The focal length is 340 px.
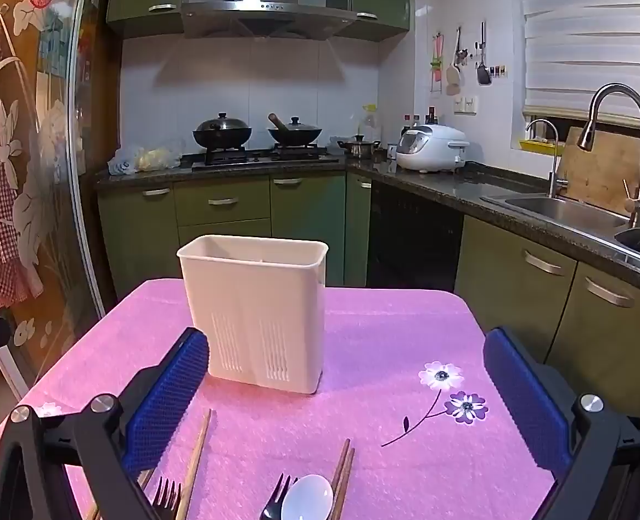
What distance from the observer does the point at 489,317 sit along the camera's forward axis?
87.2cm

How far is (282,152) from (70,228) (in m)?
1.16

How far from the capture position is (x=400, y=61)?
1.82 metres

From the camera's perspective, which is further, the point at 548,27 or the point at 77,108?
the point at 77,108

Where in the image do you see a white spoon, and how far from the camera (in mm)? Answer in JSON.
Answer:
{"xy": [304, 508], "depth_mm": 210}

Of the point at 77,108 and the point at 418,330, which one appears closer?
the point at 418,330

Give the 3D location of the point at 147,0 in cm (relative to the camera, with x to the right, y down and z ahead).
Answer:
(-91.4, -128.4, 116.8)

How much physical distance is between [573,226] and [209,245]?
0.79 m

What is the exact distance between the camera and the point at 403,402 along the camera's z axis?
0.33 m

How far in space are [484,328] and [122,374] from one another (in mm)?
903

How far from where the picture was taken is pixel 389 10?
1564 mm

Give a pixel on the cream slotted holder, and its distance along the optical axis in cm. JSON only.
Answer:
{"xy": [254, 311], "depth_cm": 31.3}

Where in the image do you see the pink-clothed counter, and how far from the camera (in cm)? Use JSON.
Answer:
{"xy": [400, 327], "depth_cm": 46.8}

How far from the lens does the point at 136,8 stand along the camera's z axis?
1165 millimetres

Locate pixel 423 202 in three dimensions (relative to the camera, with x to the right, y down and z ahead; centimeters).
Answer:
(35.5, -19.7, 111.4)

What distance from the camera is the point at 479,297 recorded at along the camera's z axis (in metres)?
0.90

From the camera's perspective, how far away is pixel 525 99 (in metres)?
1.21

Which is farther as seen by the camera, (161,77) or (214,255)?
(161,77)

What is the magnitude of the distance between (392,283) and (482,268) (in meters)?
0.56

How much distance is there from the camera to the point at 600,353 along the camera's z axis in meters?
0.52
